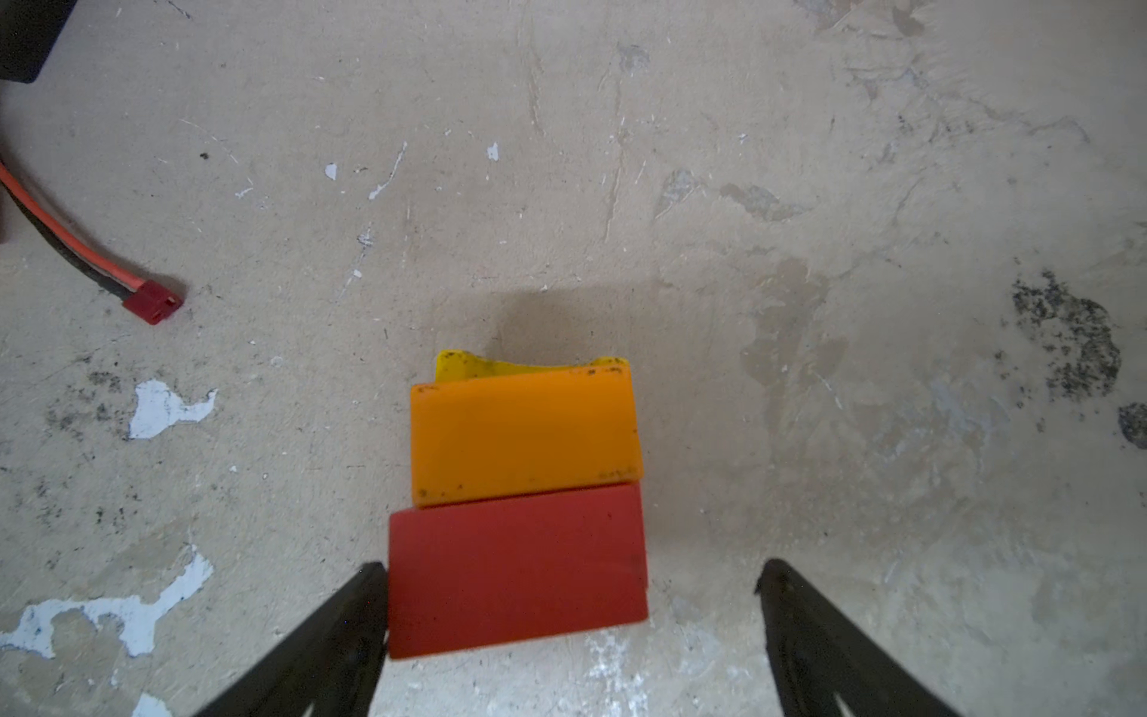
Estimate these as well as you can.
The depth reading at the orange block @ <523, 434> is 10.2 centimeters.
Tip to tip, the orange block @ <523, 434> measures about 5.7 centimeters.
